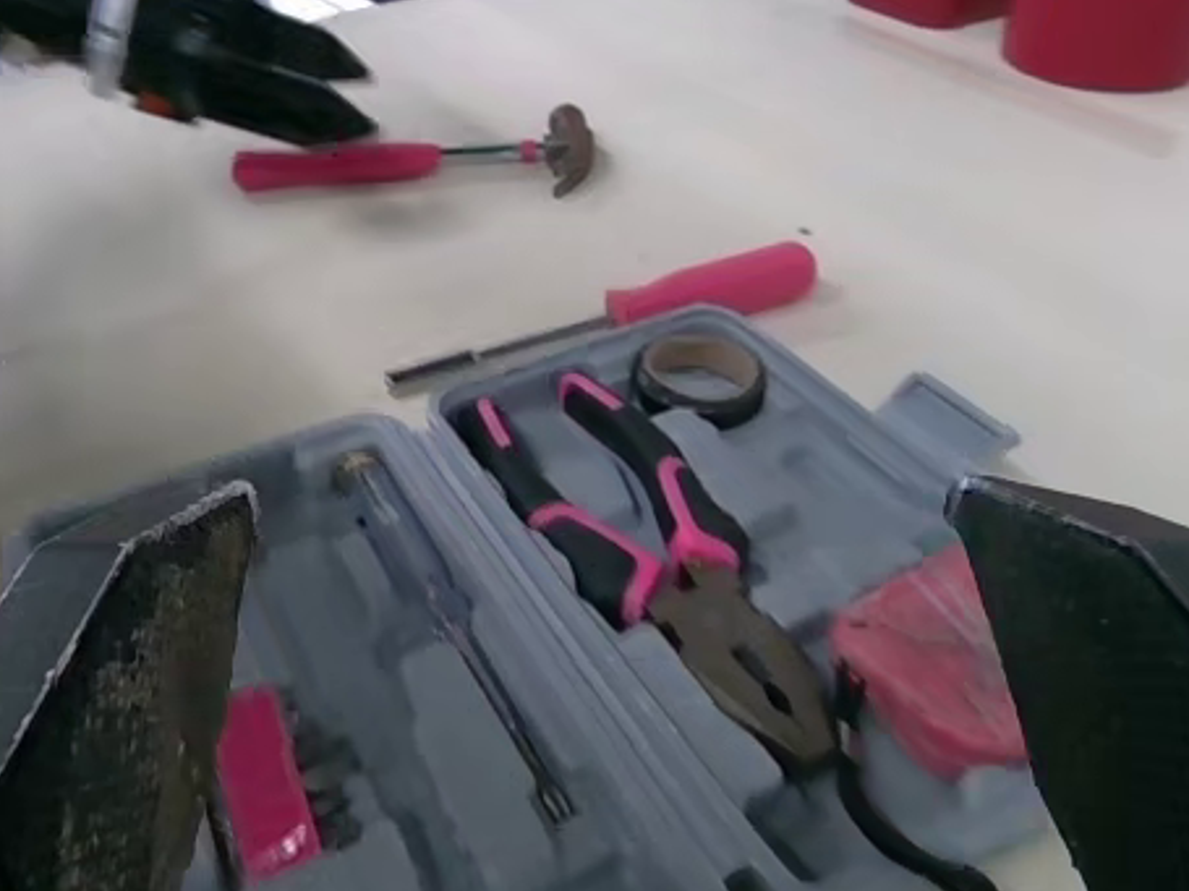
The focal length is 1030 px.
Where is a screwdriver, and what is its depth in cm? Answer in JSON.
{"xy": [756, 280], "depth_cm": 39.0}
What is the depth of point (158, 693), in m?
0.074
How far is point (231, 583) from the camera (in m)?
0.093
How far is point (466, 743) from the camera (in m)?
0.229
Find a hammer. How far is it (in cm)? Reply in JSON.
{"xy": [565, 150], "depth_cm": 50.4}
